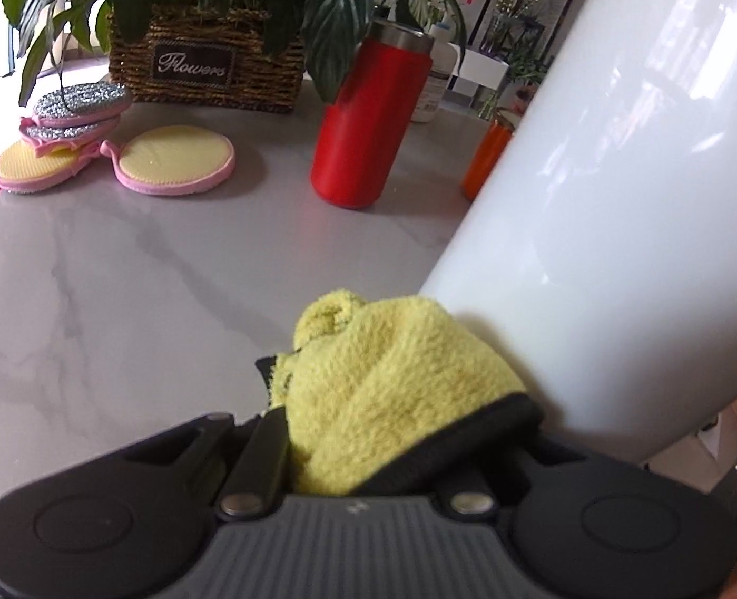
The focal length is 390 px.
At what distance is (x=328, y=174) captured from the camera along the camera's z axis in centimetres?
31.6

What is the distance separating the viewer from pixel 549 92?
92mm

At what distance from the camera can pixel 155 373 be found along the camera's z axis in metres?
0.188

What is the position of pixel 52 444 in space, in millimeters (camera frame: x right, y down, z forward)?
(-158, 73, 139)

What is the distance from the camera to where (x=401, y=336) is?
89mm

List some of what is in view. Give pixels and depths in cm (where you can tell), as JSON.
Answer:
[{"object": "yellow fluffy cloth", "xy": [380, 385], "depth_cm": 8.3}, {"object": "orange cup", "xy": [485, 157]}, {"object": "red tumbler", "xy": [364, 115], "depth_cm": 27.4}, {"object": "grey marble table", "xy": [127, 273], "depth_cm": 22.3}]

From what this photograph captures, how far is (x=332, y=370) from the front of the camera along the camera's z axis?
0.292 feet

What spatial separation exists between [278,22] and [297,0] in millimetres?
28

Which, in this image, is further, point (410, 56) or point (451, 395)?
point (410, 56)

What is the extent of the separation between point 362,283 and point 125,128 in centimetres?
30.6

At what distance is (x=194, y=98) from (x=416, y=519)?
480 mm

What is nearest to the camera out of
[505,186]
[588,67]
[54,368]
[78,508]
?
[78,508]

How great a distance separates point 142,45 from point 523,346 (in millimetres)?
471

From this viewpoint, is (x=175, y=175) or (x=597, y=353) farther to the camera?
(x=175, y=175)

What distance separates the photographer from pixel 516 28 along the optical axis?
5.942 ft

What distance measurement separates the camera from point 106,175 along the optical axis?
27.7cm

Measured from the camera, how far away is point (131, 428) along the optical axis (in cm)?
16.4

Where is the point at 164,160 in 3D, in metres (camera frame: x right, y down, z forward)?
(-0.172, -0.118, 0.286)
